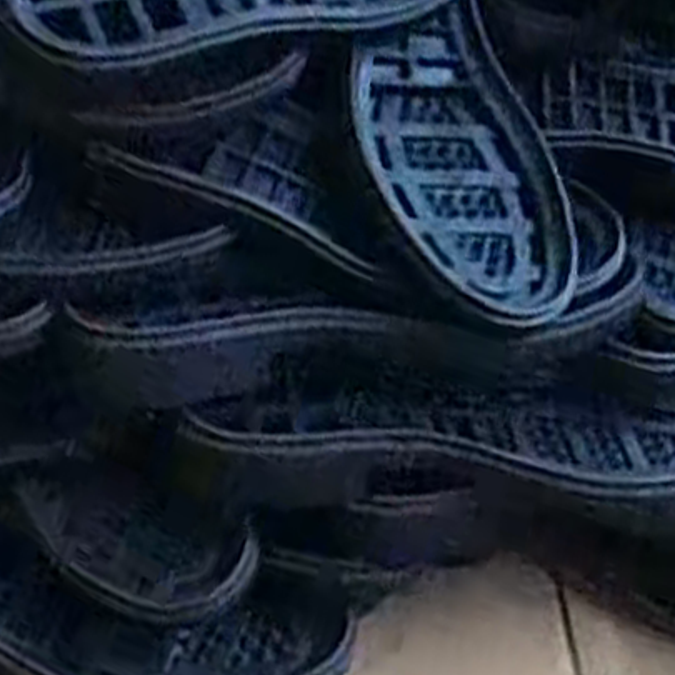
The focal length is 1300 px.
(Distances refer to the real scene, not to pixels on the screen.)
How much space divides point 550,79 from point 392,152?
3.81 inches

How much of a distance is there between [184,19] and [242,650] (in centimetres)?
27.6

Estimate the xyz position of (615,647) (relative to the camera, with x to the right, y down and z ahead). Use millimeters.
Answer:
(130, 144, 608)

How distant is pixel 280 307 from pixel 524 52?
0.578ft

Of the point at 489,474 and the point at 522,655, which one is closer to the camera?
the point at 489,474

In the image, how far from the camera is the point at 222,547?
57.5 centimetres

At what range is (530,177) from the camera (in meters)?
0.590

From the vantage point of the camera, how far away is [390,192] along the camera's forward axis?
0.561 metres

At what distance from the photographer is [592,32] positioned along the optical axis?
0.618 metres

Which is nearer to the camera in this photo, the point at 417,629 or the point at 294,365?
the point at 294,365

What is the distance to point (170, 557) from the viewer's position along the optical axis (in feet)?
1.900

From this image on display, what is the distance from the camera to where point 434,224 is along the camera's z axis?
559 mm

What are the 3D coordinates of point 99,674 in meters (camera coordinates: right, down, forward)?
(-0.104, 0.147, 0.593)

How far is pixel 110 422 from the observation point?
567 millimetres

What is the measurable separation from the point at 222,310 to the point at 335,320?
48mm

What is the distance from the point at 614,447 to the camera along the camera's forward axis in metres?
0.577

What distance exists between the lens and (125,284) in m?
0.556

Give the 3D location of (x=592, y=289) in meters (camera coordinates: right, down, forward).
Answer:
(0.112, -0.021, 0.566)

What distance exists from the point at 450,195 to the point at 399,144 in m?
0.034

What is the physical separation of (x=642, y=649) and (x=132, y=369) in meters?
0.269

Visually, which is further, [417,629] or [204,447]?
[417,629]
